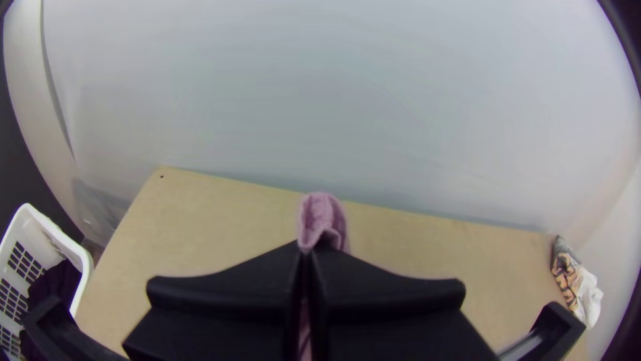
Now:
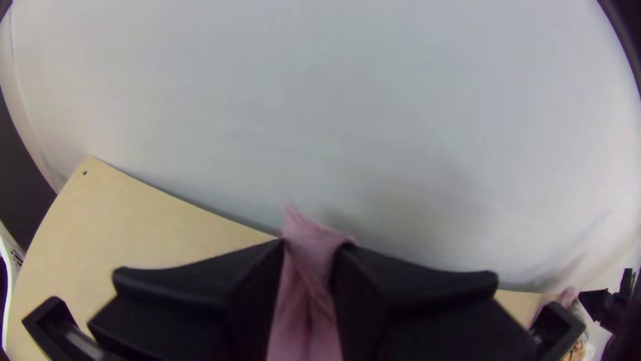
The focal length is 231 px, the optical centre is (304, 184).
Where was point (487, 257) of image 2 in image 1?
[448, 200]
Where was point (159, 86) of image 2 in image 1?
[242, 113]
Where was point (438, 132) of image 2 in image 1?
[385, 122]
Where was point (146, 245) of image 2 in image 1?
[231, 209]
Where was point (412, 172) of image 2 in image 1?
[377, 145]
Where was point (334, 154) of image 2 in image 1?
[337, 140]
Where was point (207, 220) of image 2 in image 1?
[267, 191]
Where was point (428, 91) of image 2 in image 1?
[375, 104]
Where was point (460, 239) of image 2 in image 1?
[421, 185]
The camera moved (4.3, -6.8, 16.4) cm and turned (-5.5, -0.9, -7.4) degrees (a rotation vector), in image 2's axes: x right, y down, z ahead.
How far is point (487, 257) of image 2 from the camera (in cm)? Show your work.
Same point in image 1: (448, 200)
Lens distortion: too large to triangulate
Estimated depth ~ 22.5 cm
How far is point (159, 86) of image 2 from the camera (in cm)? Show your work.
Same point in image 1: (242, 113)
Lens distortion: too large to triangulate
Estimated depth ~ 14.1 cm
